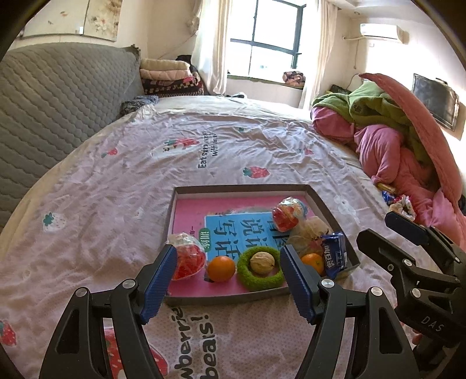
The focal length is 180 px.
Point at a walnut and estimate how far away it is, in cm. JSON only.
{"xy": [262, 262], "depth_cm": 23.2}
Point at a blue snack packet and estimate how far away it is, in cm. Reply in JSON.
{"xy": [335, 256], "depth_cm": 21.2}
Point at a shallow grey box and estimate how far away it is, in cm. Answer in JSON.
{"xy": [242, 188], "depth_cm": 37.5}
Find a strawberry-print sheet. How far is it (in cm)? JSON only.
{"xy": [175, 152], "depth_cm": 50.9}
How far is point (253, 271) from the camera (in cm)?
23.9
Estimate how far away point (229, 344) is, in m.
0.163
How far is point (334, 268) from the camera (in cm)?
20.9
